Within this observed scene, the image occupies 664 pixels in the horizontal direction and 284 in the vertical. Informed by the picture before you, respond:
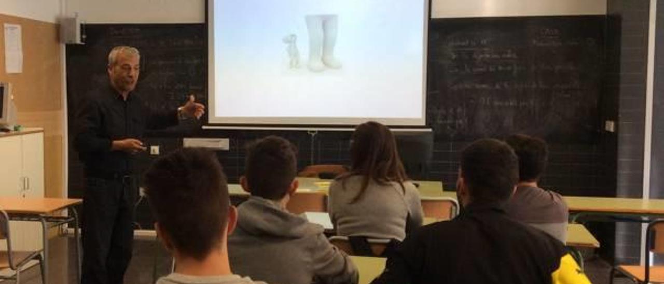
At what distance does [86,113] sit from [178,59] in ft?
8.13

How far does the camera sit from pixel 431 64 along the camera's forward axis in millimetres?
5660

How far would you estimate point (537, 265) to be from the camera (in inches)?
65.8

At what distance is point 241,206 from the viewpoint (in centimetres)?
184

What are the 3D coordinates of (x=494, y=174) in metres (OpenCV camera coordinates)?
(0.45, 0.09, 1.77)

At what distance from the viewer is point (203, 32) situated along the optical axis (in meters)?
5.97

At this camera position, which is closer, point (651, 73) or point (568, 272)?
point (568, 272)

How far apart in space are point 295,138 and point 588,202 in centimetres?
273

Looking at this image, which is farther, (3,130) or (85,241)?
(3,130)

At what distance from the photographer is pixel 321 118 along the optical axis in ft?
19.4

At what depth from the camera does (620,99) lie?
507cm

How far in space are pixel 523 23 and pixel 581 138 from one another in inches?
43.9

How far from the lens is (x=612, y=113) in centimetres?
521

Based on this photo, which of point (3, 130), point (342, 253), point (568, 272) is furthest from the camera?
point (3, 130)

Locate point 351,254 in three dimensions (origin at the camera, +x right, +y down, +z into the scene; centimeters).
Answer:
(8, 47, 269)

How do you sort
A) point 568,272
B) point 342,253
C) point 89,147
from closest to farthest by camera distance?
point 568,272
point 342,253
point 89,147

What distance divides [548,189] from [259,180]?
4.27m

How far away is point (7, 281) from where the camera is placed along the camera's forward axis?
4621 millimetres

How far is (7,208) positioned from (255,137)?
264 centimetres

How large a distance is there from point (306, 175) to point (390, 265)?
3.28 metres

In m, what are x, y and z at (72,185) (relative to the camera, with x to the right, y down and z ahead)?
(-2.54, 0.43, 6.29)

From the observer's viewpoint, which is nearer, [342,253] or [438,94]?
[342,253]

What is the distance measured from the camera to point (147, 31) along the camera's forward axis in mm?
6059
